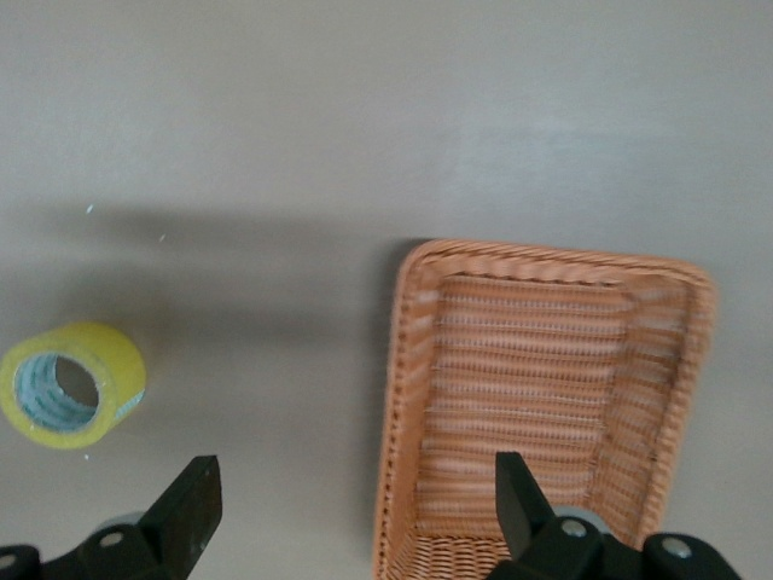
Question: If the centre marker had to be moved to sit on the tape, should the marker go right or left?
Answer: Left

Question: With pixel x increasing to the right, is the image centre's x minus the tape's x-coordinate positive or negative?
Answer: Positive

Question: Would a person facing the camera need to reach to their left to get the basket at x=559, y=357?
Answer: Yes

